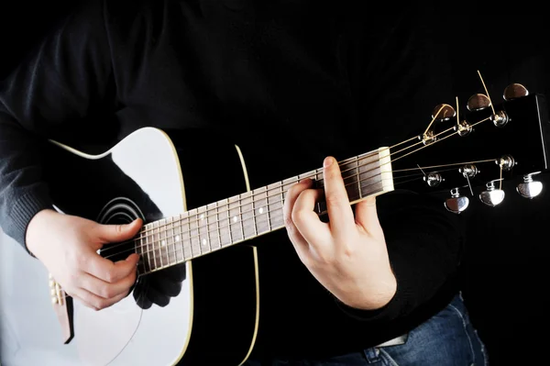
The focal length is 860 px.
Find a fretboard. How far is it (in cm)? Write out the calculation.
Position in the image: (250, 214)
Edge pixels: (137, 252), (390, 164)
Apparent span = √((390 - 137)² + (252 - 164)²) = 268 px
Actual span ≈ 41.0 cm
Distance from the camera = focal length · actual span / apparent span = 860 · 41.0 / 268 = 131.6 cm
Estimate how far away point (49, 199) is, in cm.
156.6
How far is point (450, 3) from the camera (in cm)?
150.3
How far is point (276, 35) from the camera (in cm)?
148.6
